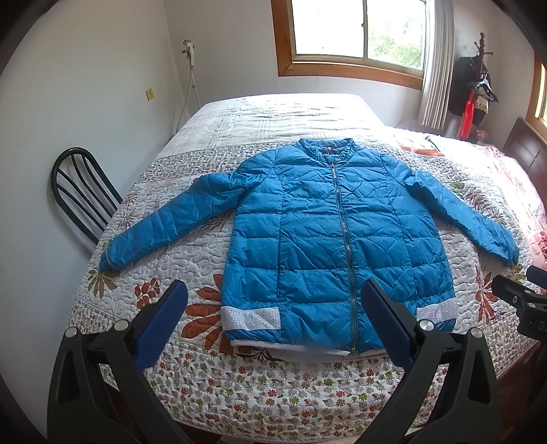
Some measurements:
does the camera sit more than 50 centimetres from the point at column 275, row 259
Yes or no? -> No.
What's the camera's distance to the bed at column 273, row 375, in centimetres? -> Around 26.7 centimetres.
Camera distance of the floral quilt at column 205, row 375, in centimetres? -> Around 26.9 centimetres.
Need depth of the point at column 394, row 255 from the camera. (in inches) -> Around 13.6 inches.
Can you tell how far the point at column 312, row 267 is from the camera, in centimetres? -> Around 36.1 centimetres.
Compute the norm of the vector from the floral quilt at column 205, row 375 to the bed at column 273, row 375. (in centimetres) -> Around 11.4 centimetres.
